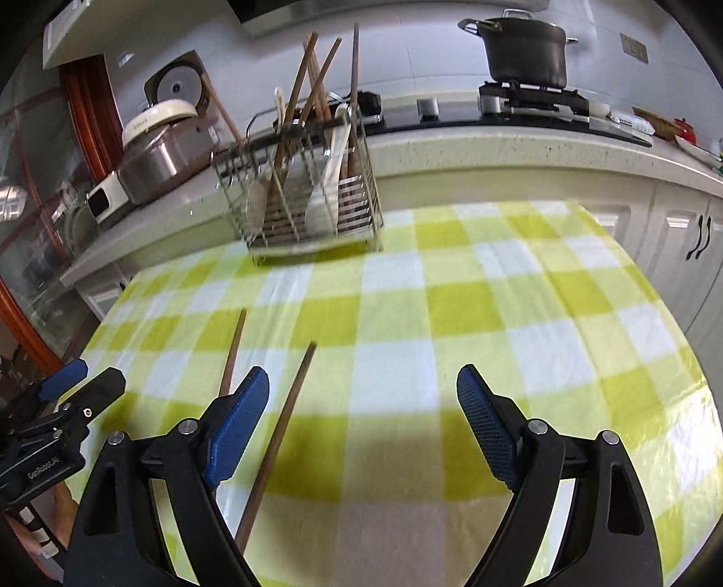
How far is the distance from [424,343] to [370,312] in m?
0.06

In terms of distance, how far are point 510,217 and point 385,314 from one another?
0.693 ft

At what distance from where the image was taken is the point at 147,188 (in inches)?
20.83

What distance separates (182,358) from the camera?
0.774 feet

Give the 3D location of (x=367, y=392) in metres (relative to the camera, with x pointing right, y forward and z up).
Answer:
(0.003, 0.177, -0.062)

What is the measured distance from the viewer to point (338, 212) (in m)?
0.27

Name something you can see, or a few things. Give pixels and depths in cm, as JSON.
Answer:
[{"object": "utensil rack", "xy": [312, 199], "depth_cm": 25.9}]

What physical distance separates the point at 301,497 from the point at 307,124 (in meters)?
0.27

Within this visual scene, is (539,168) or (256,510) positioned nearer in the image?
(256,510)

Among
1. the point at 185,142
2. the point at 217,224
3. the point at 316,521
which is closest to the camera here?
the point at 316,521

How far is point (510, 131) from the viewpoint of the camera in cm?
27.3

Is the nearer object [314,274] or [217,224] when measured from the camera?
[314,274]

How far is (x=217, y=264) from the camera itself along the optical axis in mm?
368

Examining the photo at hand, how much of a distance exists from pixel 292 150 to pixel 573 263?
291mm

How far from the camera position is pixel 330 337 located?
0.721 ft

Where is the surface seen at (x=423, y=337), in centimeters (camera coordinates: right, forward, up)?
(4.4, 20.0, -2.8)

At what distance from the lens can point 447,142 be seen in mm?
270

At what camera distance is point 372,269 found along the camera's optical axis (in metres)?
0.28
